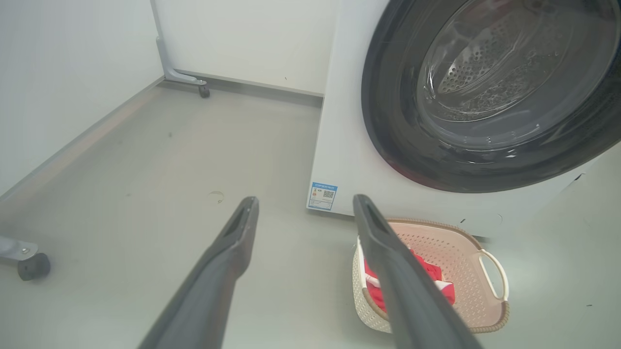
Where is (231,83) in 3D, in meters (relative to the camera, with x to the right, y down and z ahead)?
(-0.419, -0.546, 1.252)

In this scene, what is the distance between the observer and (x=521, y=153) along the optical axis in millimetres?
451

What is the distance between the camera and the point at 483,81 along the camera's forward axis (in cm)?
42.8

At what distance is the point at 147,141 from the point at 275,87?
0.618 meters

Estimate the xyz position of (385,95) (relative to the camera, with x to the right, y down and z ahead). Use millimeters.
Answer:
(132, -159, 412)

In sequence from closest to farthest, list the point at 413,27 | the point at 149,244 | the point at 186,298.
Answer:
the point at 186,298, the point at 413,27, the point at 149,244

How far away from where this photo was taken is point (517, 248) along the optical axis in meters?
0.742

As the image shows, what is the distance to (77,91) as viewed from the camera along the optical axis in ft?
2.413

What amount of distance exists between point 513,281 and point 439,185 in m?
0.414

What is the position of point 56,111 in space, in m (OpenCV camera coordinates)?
(-0.772, -0.229, 0.681)

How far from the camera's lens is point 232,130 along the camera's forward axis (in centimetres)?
102.3

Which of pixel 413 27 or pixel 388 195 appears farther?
pixel 388 195

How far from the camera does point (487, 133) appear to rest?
47.5cm

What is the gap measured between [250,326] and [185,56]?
4.005 ft

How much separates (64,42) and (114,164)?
38.3 cm

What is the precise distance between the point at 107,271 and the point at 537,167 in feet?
3.180

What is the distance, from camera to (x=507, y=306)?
1.451 feet

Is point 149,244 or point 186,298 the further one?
point 149,244

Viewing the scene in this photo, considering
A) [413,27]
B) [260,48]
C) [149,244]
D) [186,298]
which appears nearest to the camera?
[186,298]

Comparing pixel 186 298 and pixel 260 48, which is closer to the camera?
pixel 186 298

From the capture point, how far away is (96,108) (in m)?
0.829

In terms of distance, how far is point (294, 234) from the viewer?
0.687 m

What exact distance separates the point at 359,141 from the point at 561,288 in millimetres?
758
